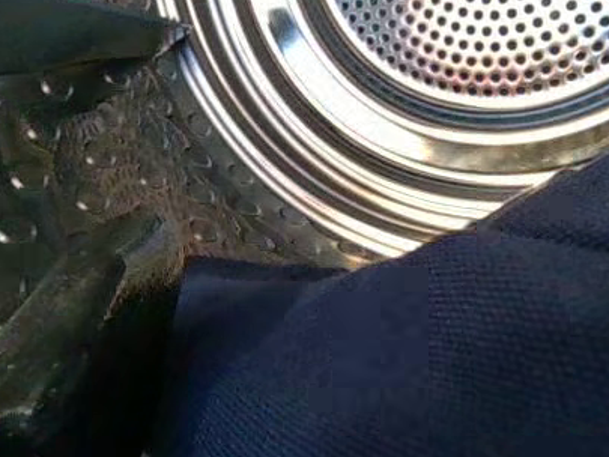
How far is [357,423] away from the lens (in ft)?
0.20

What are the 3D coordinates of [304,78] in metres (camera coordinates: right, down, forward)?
(0.000, -0.133, 0.538)

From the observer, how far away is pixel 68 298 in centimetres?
6.9

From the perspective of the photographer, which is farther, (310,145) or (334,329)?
(310,145)

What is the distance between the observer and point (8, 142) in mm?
358

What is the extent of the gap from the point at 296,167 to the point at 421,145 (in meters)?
0.11

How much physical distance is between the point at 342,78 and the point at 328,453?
0.50 m

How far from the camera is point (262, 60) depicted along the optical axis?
1.770ft

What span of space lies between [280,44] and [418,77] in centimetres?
12.8

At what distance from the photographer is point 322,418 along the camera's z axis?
0.206 ft

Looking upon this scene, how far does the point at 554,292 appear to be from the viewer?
62 mm

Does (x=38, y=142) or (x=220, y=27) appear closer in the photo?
(x=38, y=142)

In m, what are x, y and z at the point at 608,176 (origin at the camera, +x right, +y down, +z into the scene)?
(0.036, -0.006, 0.073)

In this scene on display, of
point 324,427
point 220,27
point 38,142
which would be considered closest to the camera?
point 324,427

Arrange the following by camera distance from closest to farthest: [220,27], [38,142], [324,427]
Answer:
1. [324,427]
2. [38,142]
3. [220,27]

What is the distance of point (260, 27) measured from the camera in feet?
1.79

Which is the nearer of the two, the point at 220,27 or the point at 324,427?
the point at 324,427

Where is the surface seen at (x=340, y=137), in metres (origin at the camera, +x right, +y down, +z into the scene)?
(0.031, -0.078, 0.520)

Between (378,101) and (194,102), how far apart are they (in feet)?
0.52

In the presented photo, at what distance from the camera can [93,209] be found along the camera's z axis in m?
0.40

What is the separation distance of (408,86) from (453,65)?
4.2cm

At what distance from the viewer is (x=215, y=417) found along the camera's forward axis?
0.238ft

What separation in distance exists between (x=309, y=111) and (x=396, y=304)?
0.47 meters
